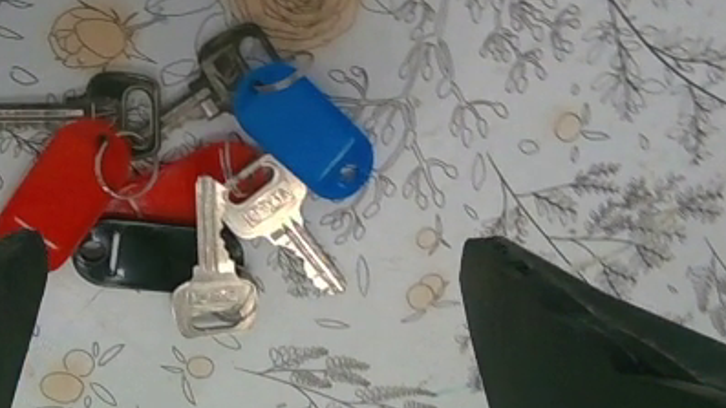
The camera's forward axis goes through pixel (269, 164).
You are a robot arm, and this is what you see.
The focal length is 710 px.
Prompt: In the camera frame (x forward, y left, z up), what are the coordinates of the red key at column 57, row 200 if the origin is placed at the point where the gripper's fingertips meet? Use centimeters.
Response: 4.0, 5.2, 0.9

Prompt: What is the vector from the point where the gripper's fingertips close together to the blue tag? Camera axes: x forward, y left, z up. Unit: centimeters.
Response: 4.4, -1.1, 3.0

